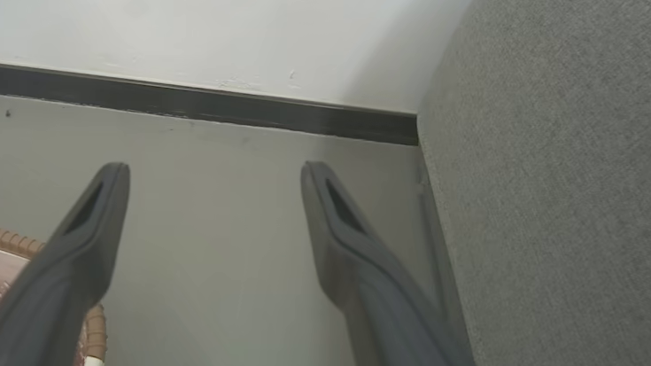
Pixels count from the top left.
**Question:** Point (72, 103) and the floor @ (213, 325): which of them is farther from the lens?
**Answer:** point (72, 103)

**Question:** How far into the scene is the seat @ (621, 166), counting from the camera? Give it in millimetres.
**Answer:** ~204 millimetres

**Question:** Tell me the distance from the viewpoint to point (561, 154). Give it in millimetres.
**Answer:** ~237 millimetres

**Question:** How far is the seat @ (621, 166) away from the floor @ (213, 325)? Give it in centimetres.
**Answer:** ~30.0 centimetres

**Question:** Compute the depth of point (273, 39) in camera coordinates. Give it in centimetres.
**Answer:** ~44.4 centimetres

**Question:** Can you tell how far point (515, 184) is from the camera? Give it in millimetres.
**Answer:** ~267 millimetres

